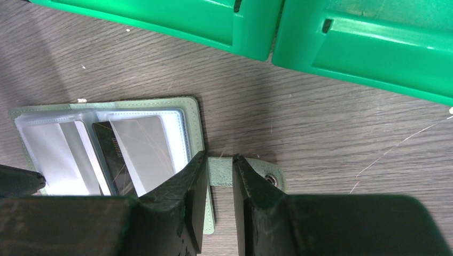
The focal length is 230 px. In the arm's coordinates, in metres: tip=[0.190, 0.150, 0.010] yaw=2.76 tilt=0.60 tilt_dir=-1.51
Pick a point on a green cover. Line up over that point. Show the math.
Green cover: pixel (373, 42)
Where the gripper would land: (220, 156)
Offset right in the image ≈ 0.065 m
Offset up in the image ≈ 0.069 m
Image right, in the arm's axes = (cos(yaw), sin(yaw)) = (cos(2.76), sin(2.76)) = (-0.928, 0.372)
Image up, in the arm's axes = (-sin(yaw), cos(yaw)) = (-0.372, -0.928)
Move = offset right × image right + offset up × image up = 0.065 × (-0.928, 0.372) + 0.069 × (-0.372, -0.928) = (-0.086, -0.040) m
Goal = tip + move = (0.190, 0.150) + (-0.086, -0.040) = (0.104, 0.110) m
Length of the move = √((-0.086)² + (-0.040)²) = 0.095 m
Lined up to begin with (within 0.02 m)? 0.095 ≥ 0.02, so no
